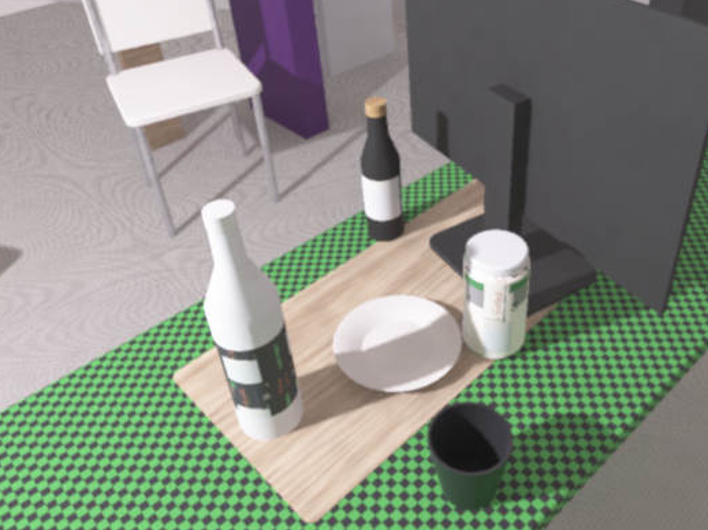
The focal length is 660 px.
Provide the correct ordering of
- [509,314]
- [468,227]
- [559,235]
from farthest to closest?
[468,227] → [559,235] → [509,314]

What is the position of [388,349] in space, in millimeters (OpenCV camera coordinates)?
(47, 109, 869)

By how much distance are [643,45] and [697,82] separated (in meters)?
0.068

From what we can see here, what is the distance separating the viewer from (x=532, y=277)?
3.068 ft

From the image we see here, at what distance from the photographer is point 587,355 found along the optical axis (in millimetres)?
832

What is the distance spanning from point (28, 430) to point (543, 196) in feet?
2.286

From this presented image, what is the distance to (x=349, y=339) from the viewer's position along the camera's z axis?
2.885 feet

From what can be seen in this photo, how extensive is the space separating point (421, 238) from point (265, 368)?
41.4cm

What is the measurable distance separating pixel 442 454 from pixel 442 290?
28.9 cm

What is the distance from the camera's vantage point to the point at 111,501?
75.3 centimetres

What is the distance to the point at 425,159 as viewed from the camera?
256.3 centimetres

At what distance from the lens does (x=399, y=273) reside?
3.233 ft

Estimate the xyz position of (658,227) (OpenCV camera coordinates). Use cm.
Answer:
(32.4, -3.9, 68.0)

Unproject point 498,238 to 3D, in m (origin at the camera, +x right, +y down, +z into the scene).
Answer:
(0.174, -0.032, 0.784)

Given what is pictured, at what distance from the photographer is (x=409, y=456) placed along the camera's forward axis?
2.468 ft

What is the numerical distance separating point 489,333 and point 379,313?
0.551ft

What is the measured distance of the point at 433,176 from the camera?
1.180 metres

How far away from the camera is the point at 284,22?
2452mm

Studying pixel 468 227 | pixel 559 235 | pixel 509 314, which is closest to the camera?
pixel 509 314

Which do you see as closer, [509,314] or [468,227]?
[509,314]

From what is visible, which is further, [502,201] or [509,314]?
[502,201]

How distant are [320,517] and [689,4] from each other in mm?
2436
